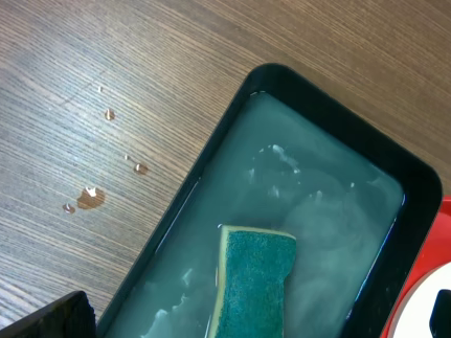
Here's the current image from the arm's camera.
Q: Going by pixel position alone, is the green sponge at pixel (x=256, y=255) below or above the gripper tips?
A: The green sponge at pixel (x=256, y=255) appears above the gripper tips in the 2D image.
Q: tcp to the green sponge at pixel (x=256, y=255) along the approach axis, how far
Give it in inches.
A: 5.2 inches more.
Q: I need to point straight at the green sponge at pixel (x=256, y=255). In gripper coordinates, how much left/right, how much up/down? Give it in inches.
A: The gripper should go 0.2 inches to the left and 3.2 inches down.
